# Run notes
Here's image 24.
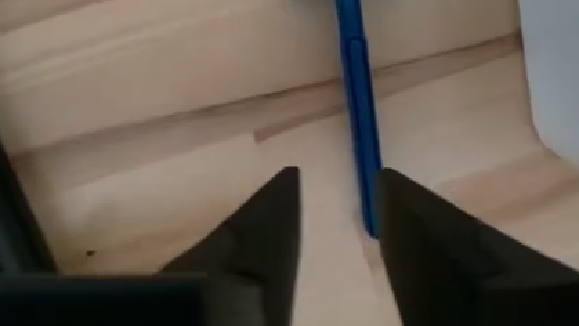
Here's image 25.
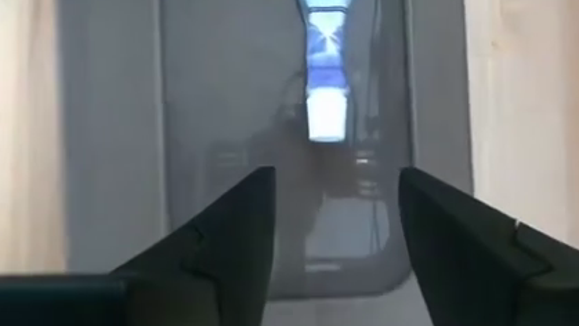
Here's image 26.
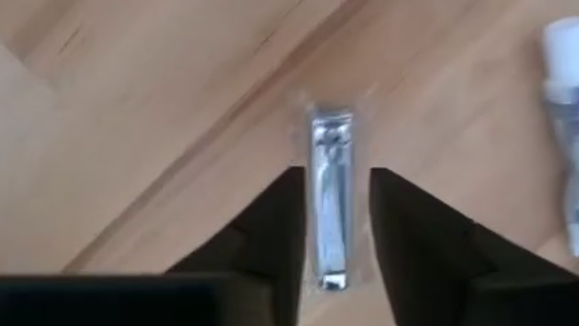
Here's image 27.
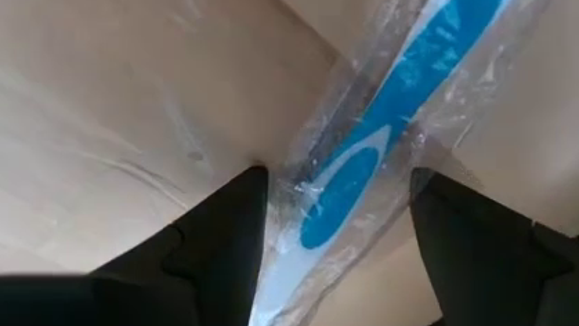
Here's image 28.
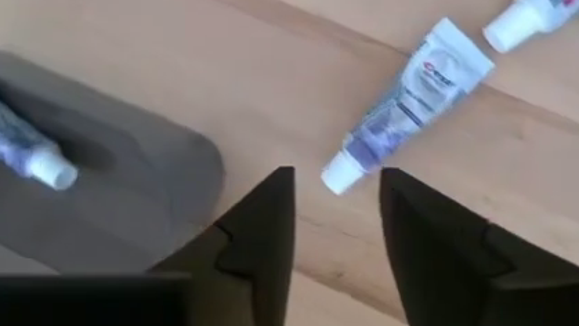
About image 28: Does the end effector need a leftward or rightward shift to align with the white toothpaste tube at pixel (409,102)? Right, I think.
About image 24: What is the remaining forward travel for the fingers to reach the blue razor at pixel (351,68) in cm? 6.9 cm from the fingertips.
